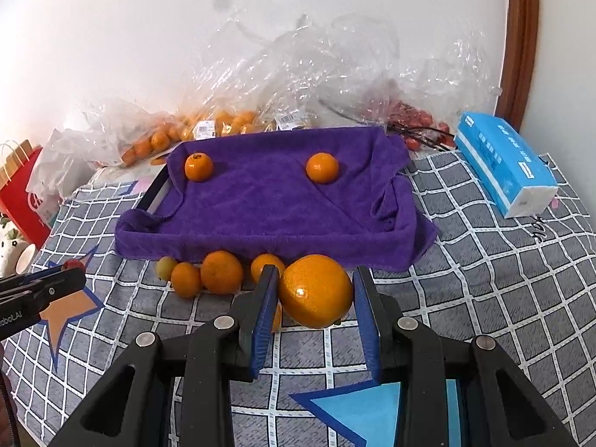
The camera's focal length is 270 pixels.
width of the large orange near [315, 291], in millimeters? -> 32 millimeters
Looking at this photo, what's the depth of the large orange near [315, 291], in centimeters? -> 10.5 centimeters
